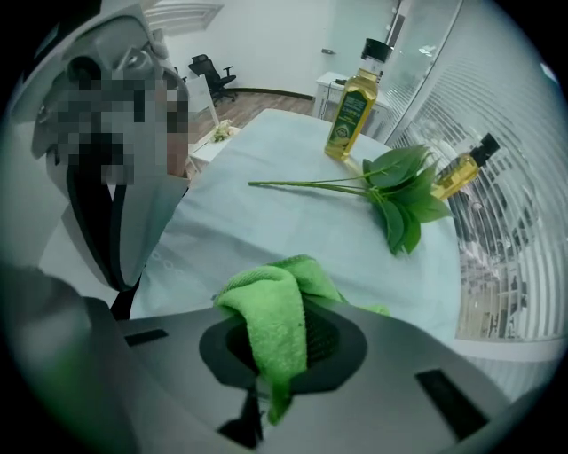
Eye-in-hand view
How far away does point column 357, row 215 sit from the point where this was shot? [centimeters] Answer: 20.4 cm
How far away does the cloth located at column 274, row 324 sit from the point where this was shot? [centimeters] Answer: 6.1 cm
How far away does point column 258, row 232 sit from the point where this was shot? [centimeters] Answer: 18.0 cm
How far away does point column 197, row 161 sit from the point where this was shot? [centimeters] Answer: 83.0 cm
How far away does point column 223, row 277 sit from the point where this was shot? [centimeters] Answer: 15.2 cm
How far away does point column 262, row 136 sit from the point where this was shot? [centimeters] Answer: 26.9 cm
